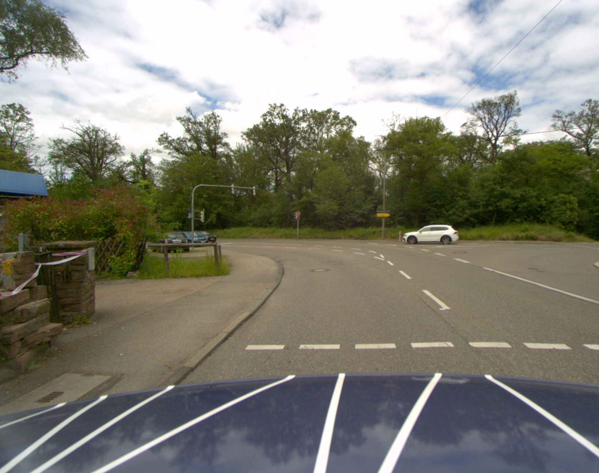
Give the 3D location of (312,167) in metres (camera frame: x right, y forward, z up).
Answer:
(2.08, 39.14, 9.43)

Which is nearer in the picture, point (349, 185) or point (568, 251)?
point (568, 251)

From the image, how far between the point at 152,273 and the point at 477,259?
13757 millimetres

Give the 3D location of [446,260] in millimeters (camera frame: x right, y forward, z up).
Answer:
(7246, 13008, -1151)

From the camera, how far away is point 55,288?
4.62m

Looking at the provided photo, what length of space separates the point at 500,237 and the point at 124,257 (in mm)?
27641

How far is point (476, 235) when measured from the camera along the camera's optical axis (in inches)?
969

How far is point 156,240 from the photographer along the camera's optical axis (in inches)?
372

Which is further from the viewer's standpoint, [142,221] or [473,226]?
[473,226]

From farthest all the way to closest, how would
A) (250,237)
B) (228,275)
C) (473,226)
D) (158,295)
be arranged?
(250,237), (473,226), (228,275), (158,295)

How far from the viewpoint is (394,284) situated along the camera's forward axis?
307 inches

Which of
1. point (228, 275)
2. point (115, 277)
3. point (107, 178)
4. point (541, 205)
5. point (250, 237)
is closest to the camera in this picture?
point (115, 277)

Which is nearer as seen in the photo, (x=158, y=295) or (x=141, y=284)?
(x=158, y=295)

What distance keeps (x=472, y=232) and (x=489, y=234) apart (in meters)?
1.51

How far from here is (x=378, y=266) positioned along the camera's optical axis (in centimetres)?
1182

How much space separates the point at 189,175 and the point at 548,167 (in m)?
46.9

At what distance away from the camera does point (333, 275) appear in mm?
10059

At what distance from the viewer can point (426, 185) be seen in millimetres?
30382

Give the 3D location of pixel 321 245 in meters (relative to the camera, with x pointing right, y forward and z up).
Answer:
(2.33, 26.80, -0.82)

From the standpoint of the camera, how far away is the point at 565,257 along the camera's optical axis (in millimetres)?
13115

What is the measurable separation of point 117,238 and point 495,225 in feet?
106

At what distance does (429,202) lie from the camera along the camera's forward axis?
30452 mm

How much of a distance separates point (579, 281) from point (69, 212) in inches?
581
